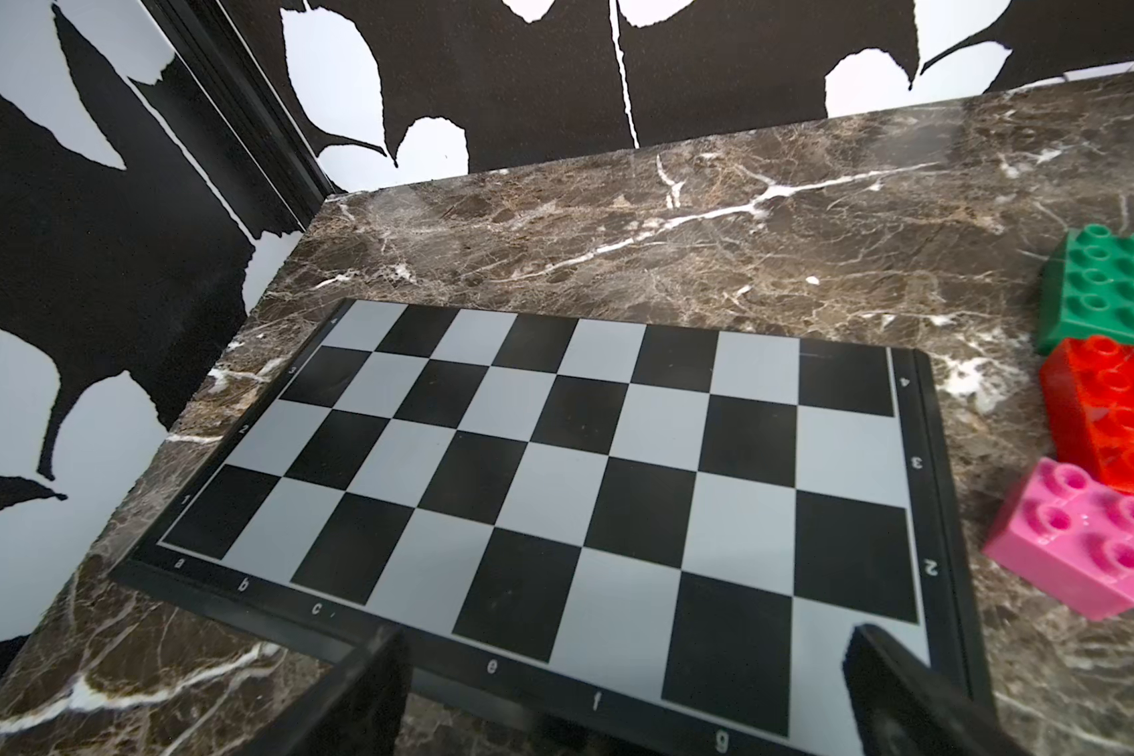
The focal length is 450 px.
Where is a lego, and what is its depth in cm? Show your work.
Pixel: (1074, 537)
Opposite edges: (1051, 595), (1107, 486)
Size in pixels = sqrt((1107 - 1051)**2 + (595 - 486)**2) = 123 px
Actual size ~ 3.6 cm
Distance = focal length * actual size / size in pixels = 450 * 3.6 / 123 = 13.2 cm
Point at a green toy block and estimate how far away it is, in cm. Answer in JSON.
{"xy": [1100, 282], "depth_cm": 18.9}
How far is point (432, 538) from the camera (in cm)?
15.1
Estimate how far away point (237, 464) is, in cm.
18.2
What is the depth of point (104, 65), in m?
0.270
